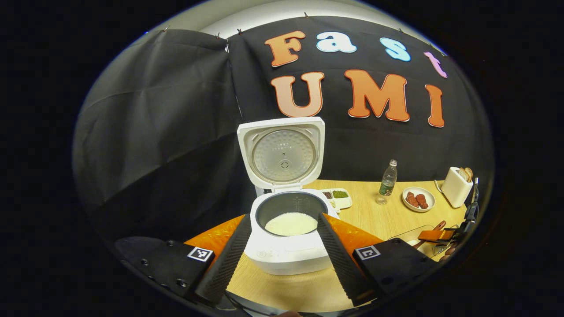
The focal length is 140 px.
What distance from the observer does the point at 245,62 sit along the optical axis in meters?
0.779

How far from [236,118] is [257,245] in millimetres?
903

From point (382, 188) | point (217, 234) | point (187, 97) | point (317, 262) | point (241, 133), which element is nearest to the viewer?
point (217, 234)

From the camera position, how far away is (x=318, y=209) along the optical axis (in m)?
0.410

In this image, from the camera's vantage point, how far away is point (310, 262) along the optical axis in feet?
0.641

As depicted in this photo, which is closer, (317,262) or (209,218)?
(317,262)

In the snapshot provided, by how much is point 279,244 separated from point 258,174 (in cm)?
26.1

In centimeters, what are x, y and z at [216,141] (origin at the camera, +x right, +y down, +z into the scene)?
(-37.6, -12.8, 74.8)

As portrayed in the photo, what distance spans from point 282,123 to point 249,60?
2.865 feet

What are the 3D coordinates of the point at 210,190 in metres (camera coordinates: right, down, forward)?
(-0.399, 0.192, 0.708)

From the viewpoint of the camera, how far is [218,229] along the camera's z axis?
10.5cm

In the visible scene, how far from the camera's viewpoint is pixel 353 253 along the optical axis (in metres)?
0.065

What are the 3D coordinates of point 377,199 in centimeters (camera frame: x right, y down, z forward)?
(43.8, 20.3, 51.2)

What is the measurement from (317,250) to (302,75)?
34.96 inches

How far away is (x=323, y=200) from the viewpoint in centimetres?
39.9

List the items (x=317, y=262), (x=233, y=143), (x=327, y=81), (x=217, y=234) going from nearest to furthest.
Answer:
(x=217, y=234)
(x=317, y=262)
(x=327, y=81)
(x=233, y=143)

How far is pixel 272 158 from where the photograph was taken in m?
0.427

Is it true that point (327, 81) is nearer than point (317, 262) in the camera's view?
No

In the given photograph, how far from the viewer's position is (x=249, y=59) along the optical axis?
76.5 cm

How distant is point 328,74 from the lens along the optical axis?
0.604 metres

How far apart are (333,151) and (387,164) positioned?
344 millimetres

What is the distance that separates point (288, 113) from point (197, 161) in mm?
620

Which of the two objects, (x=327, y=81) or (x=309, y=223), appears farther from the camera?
(x=327, y=81)
